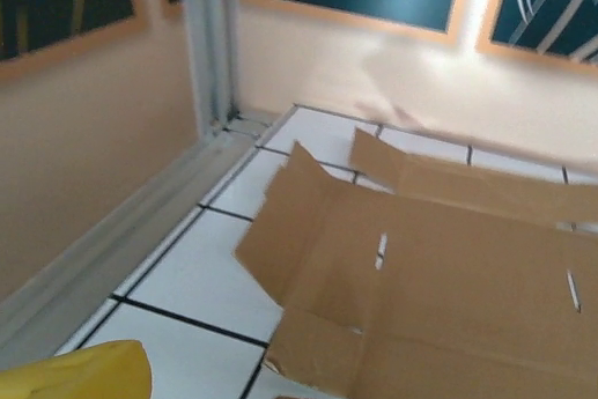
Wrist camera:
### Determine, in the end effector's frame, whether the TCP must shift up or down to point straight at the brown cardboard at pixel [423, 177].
down

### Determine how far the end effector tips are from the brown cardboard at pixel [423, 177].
13.2 inches

